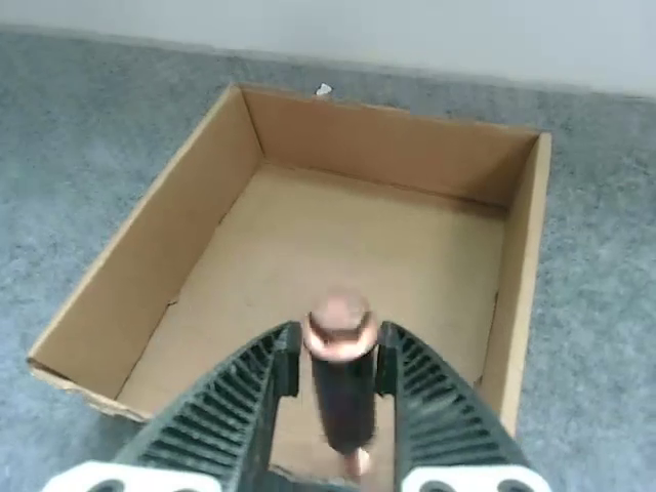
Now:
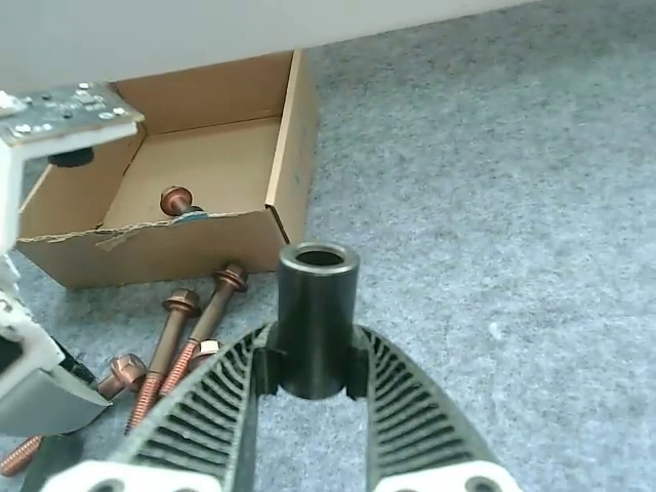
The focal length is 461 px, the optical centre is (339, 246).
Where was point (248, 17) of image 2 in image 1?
[450, 23]
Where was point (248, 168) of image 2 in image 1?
[402, 283]
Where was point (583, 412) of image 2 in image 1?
out of view
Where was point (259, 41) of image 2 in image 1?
[450, 56]
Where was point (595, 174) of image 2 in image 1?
out of view
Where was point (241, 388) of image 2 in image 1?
on the gripper
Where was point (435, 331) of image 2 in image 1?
out of view
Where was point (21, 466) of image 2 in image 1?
out of view
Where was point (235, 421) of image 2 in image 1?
on the gripper
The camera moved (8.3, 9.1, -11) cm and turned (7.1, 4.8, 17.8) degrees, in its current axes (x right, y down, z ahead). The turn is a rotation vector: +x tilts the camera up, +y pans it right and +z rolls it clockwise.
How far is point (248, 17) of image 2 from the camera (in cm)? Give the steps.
In image 1: (450, 23)
Lens distortion: small
With the camera's turn undone = (450, 23) rotated by (-7.1, -4.8, -17.8) degrees = (346, 75)
Shift in x = 346 - 248 = 98 px
Pixels from centre = 346 - 339 = 7 px
Depth = (focal length * move right - pixels from centre * move ahead) / shift = (461 * 8.3 - 7 * (-11)) / 98 = (3826.3 - (-77)) / 98 = 3903.3 / 98 = 39.8 cm
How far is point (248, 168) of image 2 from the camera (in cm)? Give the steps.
In image 1: (402, 283)
Lens distortion: small
With the camera's turn undone = (402, 283) rotated by (-7.1, -4.8, -17.8) degrees = (381, 324)
Shift in y = 324 - 168 = 156 px
Pixels from centre = 324 - 246 = 78 px
Depth = (focal length * move down - pixels from centre * move ahead) / shift = (461 * 9.1 - 78 * (-11)) / 156 = (4195.1 - (-858)) / 156 = 5053.1 / 156 = 32.4 cm
